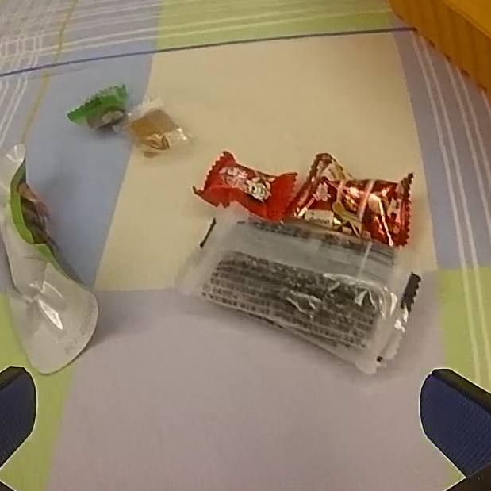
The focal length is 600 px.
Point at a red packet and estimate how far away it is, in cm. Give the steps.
Location: (231, 182)
Edges: (208, 174), (288, 200)
Span in pixels = √((288 − 208)² + (200 − 174)²) = 84 px
Real span ≈ 3.7 cm
Depth = focal length × real span ÷ span in pixels = 600 × 3.7 ÷ 84 = 26.4 cm
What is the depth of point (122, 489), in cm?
19.9
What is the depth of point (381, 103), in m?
0.297
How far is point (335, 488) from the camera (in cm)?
18.7
